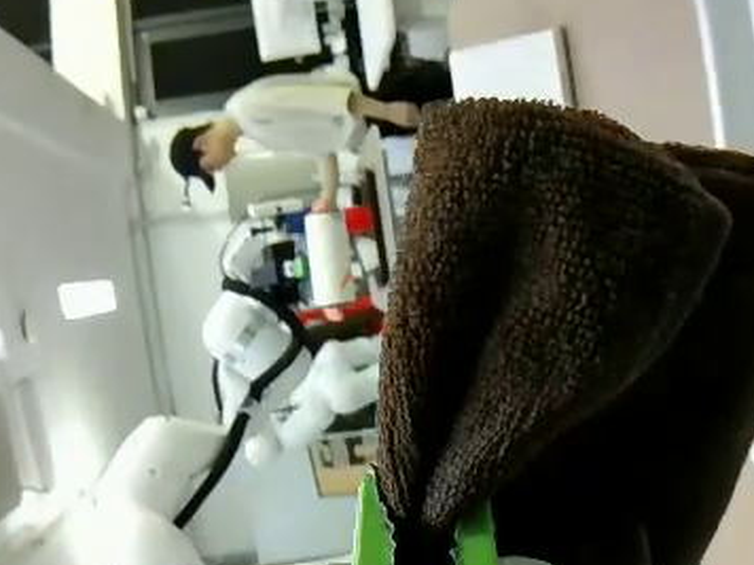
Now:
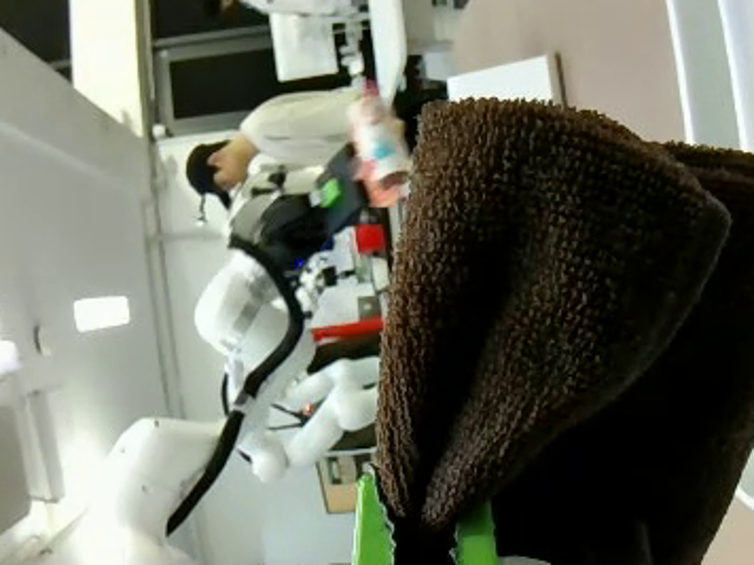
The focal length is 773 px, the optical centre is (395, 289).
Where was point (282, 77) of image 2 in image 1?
[265, 56]
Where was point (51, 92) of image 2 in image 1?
[33, 76]
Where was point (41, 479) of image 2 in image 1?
[31, 469]
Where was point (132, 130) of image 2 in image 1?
[114, 112]
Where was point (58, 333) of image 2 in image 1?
[44, 320]
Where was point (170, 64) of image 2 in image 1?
[151, 45]
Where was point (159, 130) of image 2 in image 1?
[141, 111]
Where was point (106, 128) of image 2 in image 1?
[88, 110]
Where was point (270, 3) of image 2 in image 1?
out of view
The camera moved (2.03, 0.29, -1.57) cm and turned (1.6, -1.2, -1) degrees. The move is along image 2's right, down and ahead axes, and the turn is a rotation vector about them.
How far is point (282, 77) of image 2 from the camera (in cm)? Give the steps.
In image 1: (265, 56)
Lens distortion: too large to triangulate
Depth by eye ≈ 515.8 cm
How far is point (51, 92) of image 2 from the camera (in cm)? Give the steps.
In image 1: (33, 76)
Lens distortion: too large to triangulate
Depth by eye ≈ 391.9 cm
